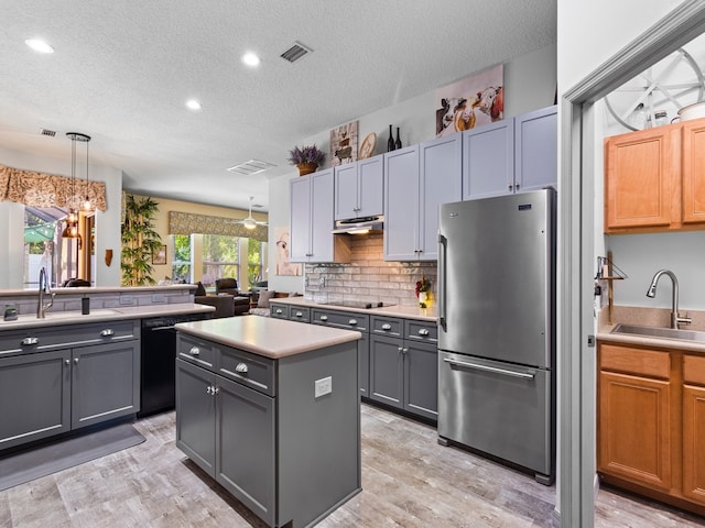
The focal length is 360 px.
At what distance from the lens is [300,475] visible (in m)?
1.73

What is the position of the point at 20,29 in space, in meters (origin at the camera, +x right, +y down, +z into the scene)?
(-2.45, -1.73, 2.62)

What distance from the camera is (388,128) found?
402 centimetres

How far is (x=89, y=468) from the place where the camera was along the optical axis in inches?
91.7

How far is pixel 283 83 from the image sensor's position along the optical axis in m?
3.44

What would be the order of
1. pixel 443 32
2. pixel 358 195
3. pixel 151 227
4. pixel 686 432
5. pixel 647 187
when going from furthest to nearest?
1. pixel 151 227
2. pixel 358 195
3. pixel 443 32
4. pixel 647 187
5. pixel 686 432

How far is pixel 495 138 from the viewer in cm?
281

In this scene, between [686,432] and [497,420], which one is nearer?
[686,432]

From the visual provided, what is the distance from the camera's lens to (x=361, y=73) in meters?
3.28

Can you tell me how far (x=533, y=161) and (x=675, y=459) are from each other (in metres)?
1.98

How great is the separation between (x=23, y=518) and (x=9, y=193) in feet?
17.6

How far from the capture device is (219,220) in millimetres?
9641

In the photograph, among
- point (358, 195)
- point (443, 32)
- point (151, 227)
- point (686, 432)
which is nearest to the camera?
point (686, 432)

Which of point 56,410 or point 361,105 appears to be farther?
point 361,105

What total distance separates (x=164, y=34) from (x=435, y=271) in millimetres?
2991

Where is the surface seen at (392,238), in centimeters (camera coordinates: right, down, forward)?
(40, -26, 353)

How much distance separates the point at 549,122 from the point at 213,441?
120 inches

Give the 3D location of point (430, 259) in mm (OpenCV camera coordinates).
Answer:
(703, -45, 3221)

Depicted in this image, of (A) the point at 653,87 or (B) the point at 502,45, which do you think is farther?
(B) the point at 502,45

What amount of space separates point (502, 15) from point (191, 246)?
862 centimetres

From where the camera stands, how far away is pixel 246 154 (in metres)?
5.56

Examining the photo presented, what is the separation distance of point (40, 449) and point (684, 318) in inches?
179

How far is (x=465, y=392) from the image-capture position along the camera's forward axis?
250 cm
